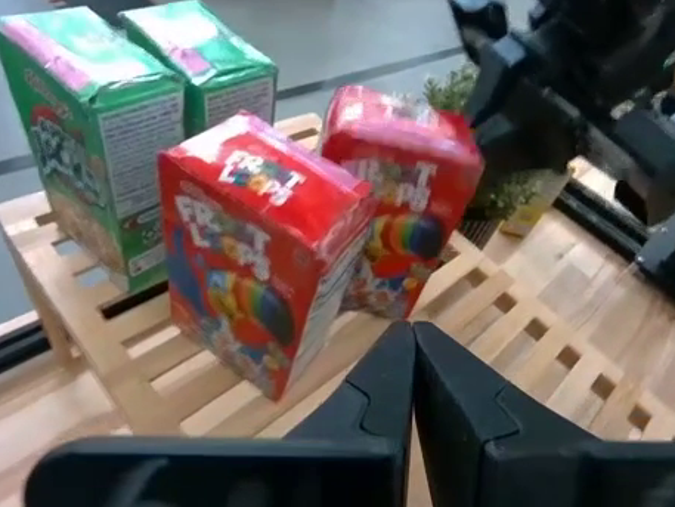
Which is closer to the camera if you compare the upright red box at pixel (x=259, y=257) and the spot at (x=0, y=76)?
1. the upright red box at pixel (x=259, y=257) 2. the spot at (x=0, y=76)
1
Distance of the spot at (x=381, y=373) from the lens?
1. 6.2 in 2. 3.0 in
2
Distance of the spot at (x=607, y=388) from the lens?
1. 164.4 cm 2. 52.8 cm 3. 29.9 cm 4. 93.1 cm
3
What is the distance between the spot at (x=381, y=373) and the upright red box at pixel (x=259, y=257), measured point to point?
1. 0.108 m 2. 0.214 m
1
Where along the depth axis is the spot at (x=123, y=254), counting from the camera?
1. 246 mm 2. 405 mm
1
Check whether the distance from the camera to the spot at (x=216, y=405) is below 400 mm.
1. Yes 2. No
1
